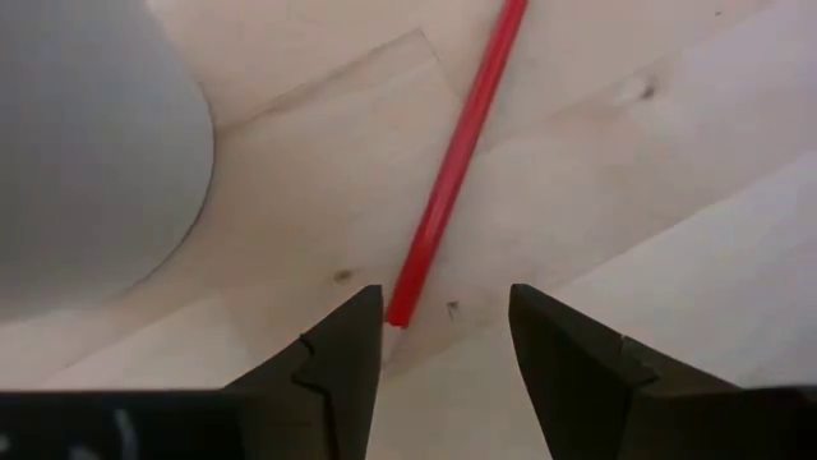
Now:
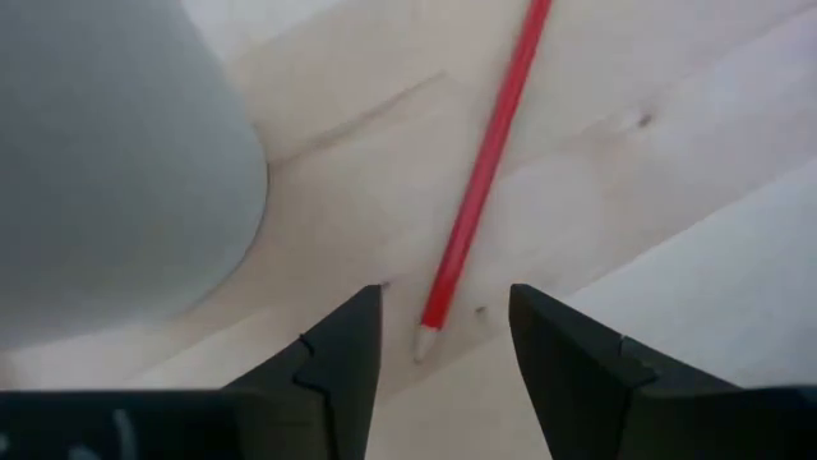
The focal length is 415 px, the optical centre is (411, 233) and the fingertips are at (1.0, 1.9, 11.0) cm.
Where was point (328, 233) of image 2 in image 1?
[284, 212]
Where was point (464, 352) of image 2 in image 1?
[437, 351]
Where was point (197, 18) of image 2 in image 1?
out of view
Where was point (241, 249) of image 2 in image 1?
[182, 228]
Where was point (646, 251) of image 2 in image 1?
[645, 240]
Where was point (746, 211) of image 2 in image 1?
[755, 200]
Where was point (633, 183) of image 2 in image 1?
[633, 164]
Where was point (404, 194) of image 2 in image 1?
[371, 170]
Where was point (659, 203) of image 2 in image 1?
[660, 188]
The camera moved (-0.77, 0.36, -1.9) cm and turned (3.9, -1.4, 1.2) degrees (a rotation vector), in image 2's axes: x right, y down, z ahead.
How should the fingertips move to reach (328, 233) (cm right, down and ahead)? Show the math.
Match in image 1: (284, 212)
Lens distortion: small
Without the rotation = (284, 212) rotated by (-3.9, 1.4, -1.2) degrees = (295, 243)
Parallax in x = 295 − 328 = -33 px
Pixels from centre = 295 − 411 = -116 px
Depth = (focal length × move right − pixels from centre × move ahead) / parallax = (415 × (-0.77) − (-116) × (-1.9)) / (-33) = (-319.55 − 220.4) / (-33) = -539.95 / (-33) = 16.4 cm
Right of the camera = (x − centre x) × depth / focal length = (328 − 411) × 16.4 / 415 = -3.3 cm
Down from the camera = (y − centre y) × depth / focal length = (233 − 233) × 16.4 / 415 = 0.0 cm
Offset = (right, down, depth) − fingertips = (-3.3, 0.0, 16.4) − (1.0, 1.9, 11.0) = (-4.3, -1.9, 5.4) cm
Between the fingers? no
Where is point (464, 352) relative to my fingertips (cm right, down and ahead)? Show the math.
Match in image 1: (437, 351)
Lens distortion: small
Without the rotation = (437, 351) rotated by (-3.9, 1.4, -1.2) degrees = (451, 382)
Parallax in y = 382 − 352 = 30 px
Pixels from centre = 382 − 233 = 149 px
Depth = (focal length × move down − pixels from centre × move ahead) / parallax = (415 × 0.36 − 149 × (-1.9)) / 30 = (149.4 − (-283.1)) / 30 = 432.5 / 30 = 14.4 cm
Right of the camera = (x − centre x) × depth / focal length = (464 − 411) × 14.4 / 415 = 1.8 cm
Down from the camera = (y − centre y) × depth / focal length = (352 − 233) × 14.4 / 415 = 4.1 cm
Offset = (right, down, depth) − fingertips = (1.8, 4.1, 14.4) − (1.0, 1.9, 11.0) = (0.8, 2.2, 3.4) cm
Between the fingers? no
